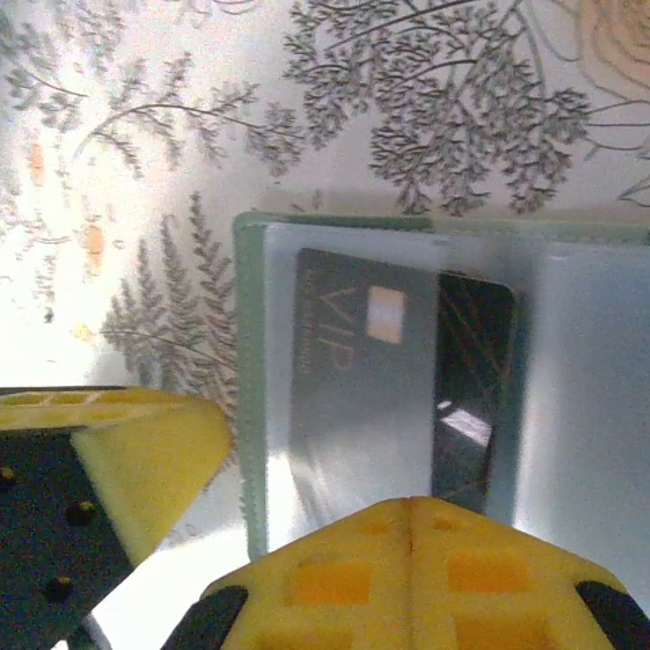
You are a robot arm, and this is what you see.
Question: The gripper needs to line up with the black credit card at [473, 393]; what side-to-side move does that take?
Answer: It comes to 1.3 cm right.

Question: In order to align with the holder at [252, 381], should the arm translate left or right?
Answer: Left, as far as I can tell.

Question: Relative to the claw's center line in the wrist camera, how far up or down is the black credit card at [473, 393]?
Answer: Jog 1.6 cm up.

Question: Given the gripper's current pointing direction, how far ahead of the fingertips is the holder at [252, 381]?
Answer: Roughly 6.7 cm ahead of the tips.

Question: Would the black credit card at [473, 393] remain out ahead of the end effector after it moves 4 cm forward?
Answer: no

